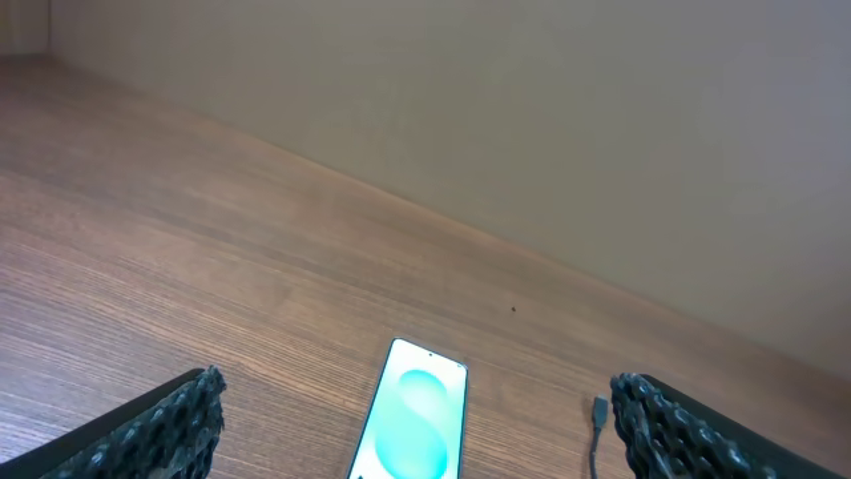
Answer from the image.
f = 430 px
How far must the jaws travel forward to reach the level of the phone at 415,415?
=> Approx. 149 millimeters
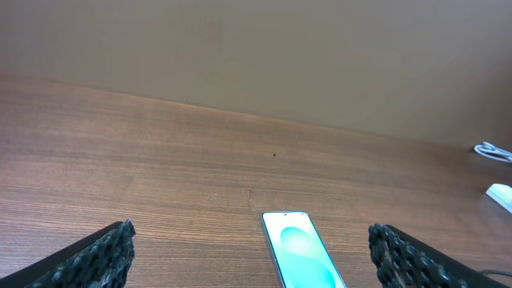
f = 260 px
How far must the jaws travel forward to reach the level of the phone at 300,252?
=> Approx. 145 millimeters
